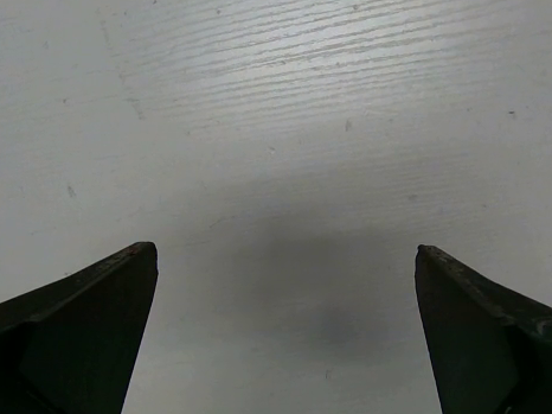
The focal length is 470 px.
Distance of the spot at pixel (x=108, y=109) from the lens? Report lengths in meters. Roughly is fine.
about 0.27 m
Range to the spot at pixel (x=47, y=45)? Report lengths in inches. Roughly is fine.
about 10 in
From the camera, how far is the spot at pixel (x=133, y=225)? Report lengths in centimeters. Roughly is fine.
about 28 cm
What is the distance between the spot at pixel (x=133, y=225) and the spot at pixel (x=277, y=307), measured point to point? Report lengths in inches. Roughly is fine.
about 4 in
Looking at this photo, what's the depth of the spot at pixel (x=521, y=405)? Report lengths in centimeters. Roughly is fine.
about 8 cm
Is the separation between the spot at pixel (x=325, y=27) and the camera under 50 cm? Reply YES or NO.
YES
